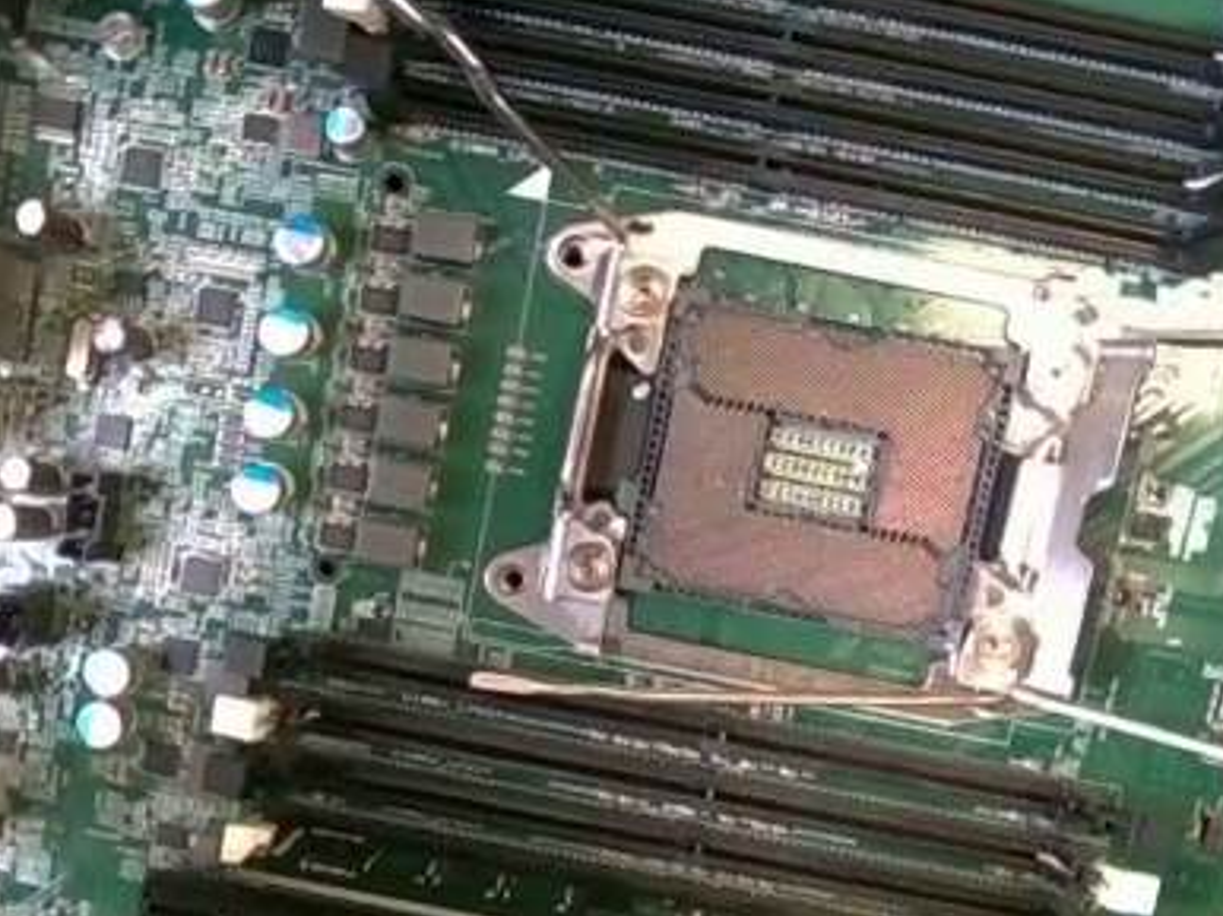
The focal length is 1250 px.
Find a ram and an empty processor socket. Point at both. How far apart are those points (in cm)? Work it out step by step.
Ram: pixel (628, 898), depth ≈ 20.9 cm
Empty processor socket: pixel (815, 477), depth ≈ 21.1 cm
Difference in the image plane ≈ 7.8 cm
Depth difference = 21.1 - 20.9 = 0.2 cm
Distance = sqrt(difference in the image plane^2 + depth difference^2) = sqrt(7.8^2 + 0.2^2) = 7.8 cm
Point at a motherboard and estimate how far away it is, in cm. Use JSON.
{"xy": [327, 397], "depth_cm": 21.4}
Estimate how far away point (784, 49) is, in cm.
20.2
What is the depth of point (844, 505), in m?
0.21
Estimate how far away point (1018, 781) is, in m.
0.21
